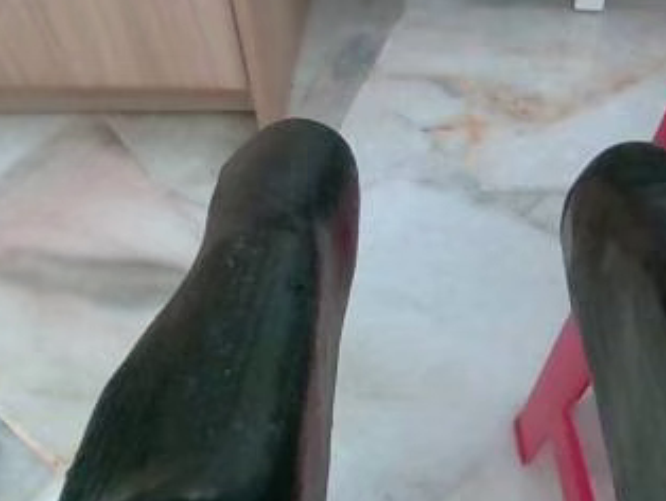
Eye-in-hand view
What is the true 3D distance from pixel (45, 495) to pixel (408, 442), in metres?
0.300
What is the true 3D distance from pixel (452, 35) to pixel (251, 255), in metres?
1.052
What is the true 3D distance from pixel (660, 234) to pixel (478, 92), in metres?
0.956
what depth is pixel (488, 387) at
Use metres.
0.773
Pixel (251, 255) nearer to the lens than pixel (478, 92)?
yes
